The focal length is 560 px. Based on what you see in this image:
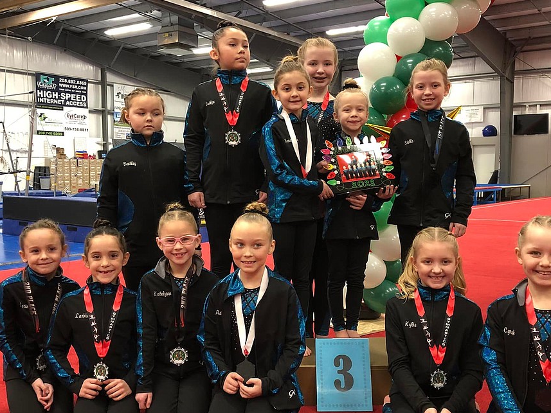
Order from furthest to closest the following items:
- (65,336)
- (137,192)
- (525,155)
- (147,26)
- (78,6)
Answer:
1. (525,155)
2. (147,26)
3. (78,6)
4. (137,192)
5. (65,336)

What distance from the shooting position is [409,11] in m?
3.48

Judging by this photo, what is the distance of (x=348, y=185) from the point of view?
246cm

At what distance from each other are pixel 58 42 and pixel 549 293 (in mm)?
15908

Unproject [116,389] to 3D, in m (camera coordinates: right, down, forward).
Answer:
(-0.56, 0.65, 1.98)

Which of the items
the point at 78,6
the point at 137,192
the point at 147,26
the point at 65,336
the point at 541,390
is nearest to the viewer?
the point at 541,390

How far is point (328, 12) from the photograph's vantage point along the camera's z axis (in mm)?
13902

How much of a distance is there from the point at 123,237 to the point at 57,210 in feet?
15.5

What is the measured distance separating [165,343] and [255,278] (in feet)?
1.45

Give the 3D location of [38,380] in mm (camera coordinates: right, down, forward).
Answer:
(-876, 644, 2067)

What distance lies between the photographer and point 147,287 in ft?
6.89

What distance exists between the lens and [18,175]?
14.7 m

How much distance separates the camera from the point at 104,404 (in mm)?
1990

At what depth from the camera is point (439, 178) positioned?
252 centimetres

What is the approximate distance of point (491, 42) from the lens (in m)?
15.3

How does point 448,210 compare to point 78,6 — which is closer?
point 448,210

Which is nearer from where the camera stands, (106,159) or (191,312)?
(191,312)

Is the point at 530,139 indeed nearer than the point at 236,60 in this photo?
No

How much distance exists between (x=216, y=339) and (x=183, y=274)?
29 cm

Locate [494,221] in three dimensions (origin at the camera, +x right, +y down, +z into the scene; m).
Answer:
(3.55, 0.24, 9.03)

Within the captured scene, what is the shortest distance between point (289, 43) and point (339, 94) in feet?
42.8

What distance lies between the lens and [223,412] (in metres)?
1.88

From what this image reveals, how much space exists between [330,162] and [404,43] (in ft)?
4.08
